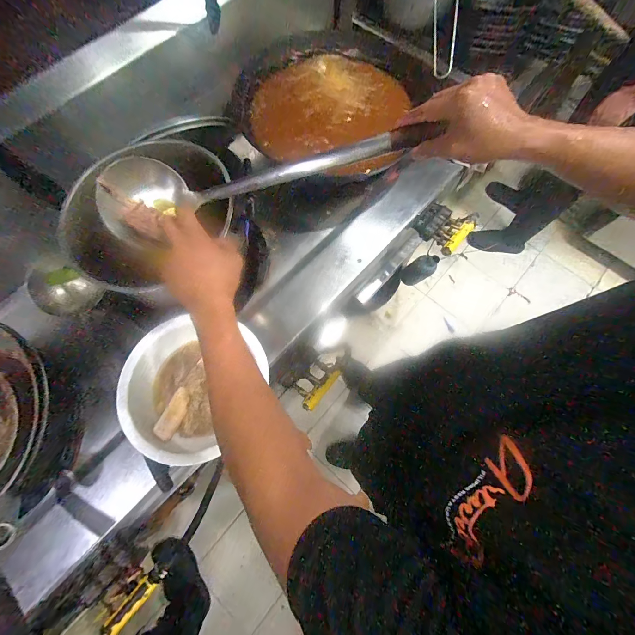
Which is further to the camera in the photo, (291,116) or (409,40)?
(409,40)

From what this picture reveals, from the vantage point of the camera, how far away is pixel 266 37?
2.325ft

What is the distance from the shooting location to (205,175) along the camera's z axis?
56.7 centimetres

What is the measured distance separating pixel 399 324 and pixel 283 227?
0.806 m

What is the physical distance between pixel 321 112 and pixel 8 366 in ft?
2.658

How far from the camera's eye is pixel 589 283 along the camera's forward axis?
1372mm

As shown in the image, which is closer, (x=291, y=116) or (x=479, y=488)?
(x=479, y=488)

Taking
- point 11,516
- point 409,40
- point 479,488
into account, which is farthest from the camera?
point 409,40

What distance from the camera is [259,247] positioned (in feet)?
2.203

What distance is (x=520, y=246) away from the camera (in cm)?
143.2

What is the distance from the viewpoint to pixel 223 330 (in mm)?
336

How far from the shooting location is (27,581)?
17.67 inches

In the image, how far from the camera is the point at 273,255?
68.6 cm

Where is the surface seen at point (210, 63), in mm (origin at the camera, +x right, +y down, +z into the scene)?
(-241, -576, 670)

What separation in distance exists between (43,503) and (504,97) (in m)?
0.844

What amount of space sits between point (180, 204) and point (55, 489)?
51.0 cm

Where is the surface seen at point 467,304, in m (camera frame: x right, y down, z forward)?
(0.698, -0.058, 1.377)

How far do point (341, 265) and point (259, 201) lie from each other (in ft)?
0.741

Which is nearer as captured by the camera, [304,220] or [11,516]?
[11,516]

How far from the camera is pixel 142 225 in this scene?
1.432ft

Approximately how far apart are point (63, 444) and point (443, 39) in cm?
115.8

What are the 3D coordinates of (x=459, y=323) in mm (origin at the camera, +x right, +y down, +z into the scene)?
(644, 29, 1342)

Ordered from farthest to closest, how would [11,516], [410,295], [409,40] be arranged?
[410,295], [409,40], [11,516]
